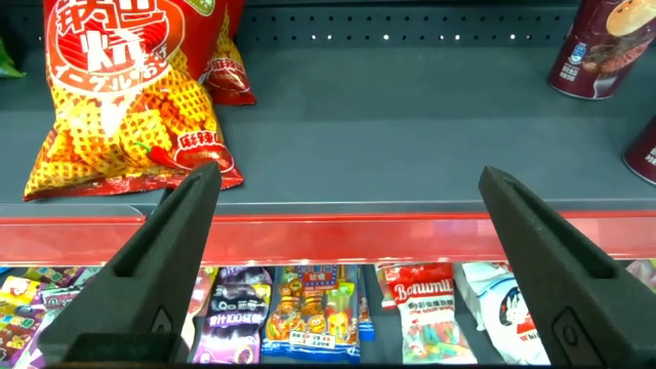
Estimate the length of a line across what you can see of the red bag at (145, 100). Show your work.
Actual span: about 15.0 cm
Endpoints: (53, 100), (254, 100)
Apparent span = 254 - 53 = 201 px
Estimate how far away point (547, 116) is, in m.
0.301
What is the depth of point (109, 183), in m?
0.225
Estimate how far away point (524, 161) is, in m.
0.257
